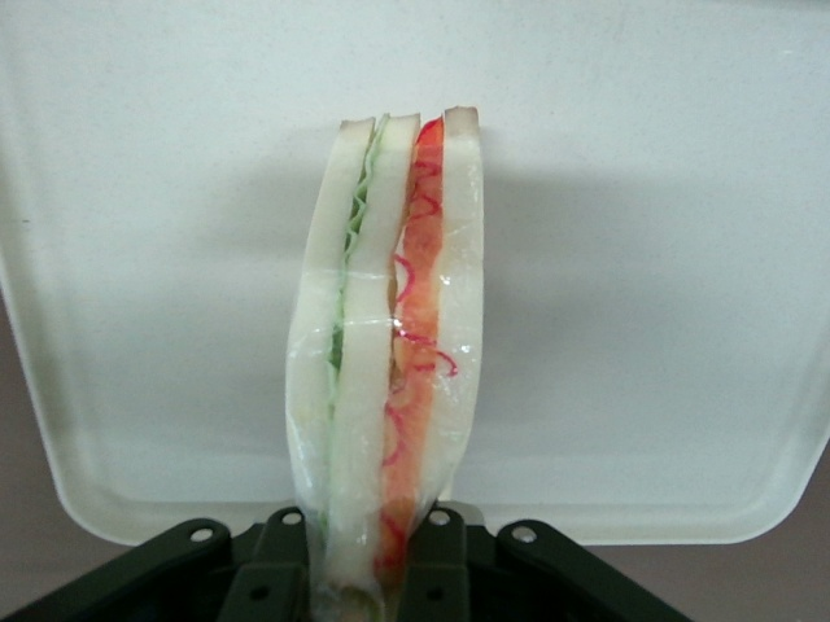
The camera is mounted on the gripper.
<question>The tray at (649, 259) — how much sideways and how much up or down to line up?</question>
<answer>Right by 0.112 m, then up by 0.068 m.</answer>
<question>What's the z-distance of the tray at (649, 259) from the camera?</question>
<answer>~0.217 m.</answer>
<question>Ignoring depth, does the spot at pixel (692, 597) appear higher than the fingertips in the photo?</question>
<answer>No.</answer>
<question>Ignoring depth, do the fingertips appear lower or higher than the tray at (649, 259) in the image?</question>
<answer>Lower.</answer>
